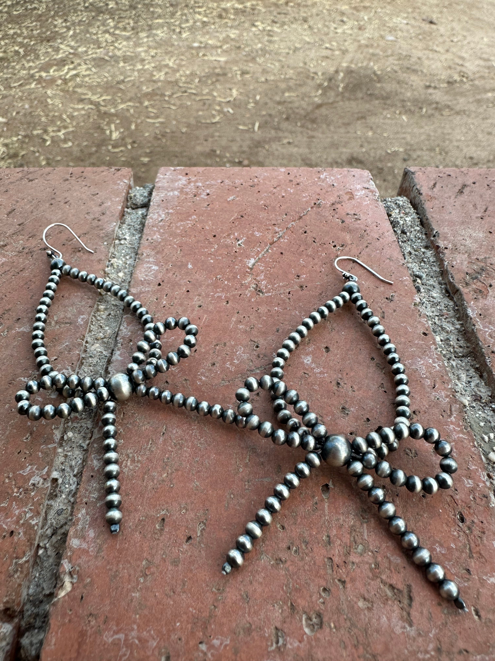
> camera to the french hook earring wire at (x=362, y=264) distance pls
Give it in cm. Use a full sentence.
The estimated depth of the french hook earring wire at (x=362, y=264) from the camera is 20.5 centimeters.
